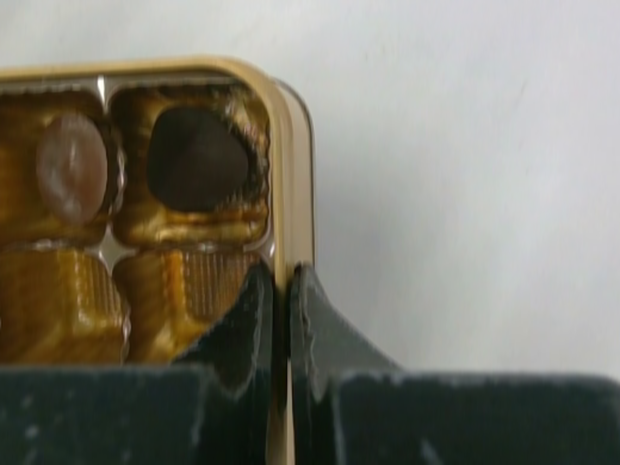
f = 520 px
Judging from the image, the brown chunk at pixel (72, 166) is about 3.5 centimeters long.
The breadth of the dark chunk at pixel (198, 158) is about 3.0 centimeters.
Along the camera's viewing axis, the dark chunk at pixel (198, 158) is 15.6 centimeters out.
